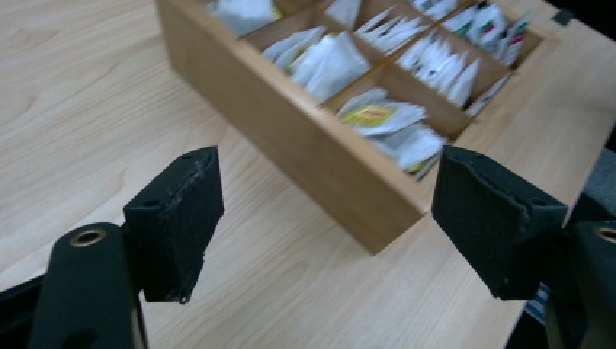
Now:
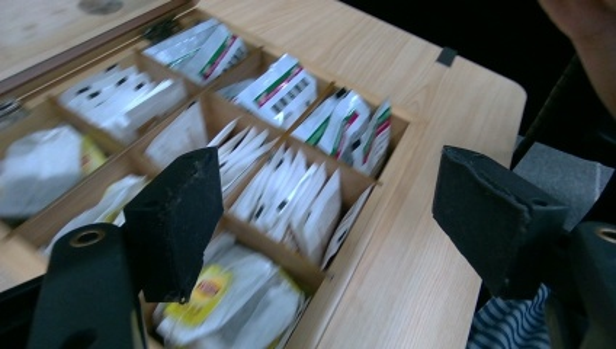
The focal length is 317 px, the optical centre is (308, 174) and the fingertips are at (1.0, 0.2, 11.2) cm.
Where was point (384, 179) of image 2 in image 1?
[520, 71]
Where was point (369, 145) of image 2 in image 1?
[505, 49]
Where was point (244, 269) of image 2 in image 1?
[401, 108]
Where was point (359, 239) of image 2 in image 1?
[500, 104]
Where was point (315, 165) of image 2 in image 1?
[458, 53]
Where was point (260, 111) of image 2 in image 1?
[414, 4]
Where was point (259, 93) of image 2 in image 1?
out of view
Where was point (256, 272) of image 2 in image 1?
[412, 111]
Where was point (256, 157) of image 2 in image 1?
[412, 34]
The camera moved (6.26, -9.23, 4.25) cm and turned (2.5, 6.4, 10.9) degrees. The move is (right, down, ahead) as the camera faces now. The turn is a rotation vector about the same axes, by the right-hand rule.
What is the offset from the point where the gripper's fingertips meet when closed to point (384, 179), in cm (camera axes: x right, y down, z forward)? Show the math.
Match in image 1: (520, 71)
Lens distortion: small
Without the rotation = (520, 71) rotated by (-2.5, -6.4, -10.9) degrees = (450, 60)
Disparity in y = 60 - 179 = -119 px
Pixels from centre = 60 - 174 = -114 px
Depth = (focal length · move down - pixels from centre · move ahead) / disparity = (317 · (-9.23) - (-114) · 4.25) / (-119) = (-2925.91 - (-484.5)) / (-119) = -2441.41 / (-119) = 20.5 cm
Right of the camera = (x - centre x) · depth / focal length = (384 - 308) · 20.5 / 317 = 4.9 cm
Down from the camera = (y - centre y) · depth / focal length = (179 - 174) · 20.5 / 317 = 0.3 cm
Offset = (right, down, depth) - fingertips = (4.9, 0.3, 20.5) - (1.0, 0.2, 11.2) = (3.9, 0.1, 9.3) cm
Would closing now pinch that exact spot? no
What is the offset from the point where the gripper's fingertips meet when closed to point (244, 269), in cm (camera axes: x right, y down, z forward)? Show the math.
Match in image 1: (401, 108)
Lens distortion: small
Without the rotation = (401, 108) rotated by (-2.5, -6.4, -10.9) degrees = (351, 111)
Disparity in y = 111 - 269 = -158 px
Pixels from centre = 111 - 174 = -63 px
Depth = (focal length · move down - pixels from centre · move ahead) / disparity = (317 · (-9.23) - (-63) · 4.25) / (-158) = (-2925.91 - (-267.75)) / (-158) = -2658.16 / (-158) = 16.8 cm
Right of the camera = (x - centre x) · depth / focal length = (244 - 308) · 16.8 / 317 = -3.4 cm
Down from the camera = (y - centre y) · depth / focal length = (269 - 174) · 16.8 / 317 = 5.0 cm
Offset = (right, down, depth) - fingertips = (-3.4, 5.0, 16.8) - (1.0, 0.2, 11.2) = (-4.4, 4.8, 5.6) cm
Would closing now pinch that exact spot? no
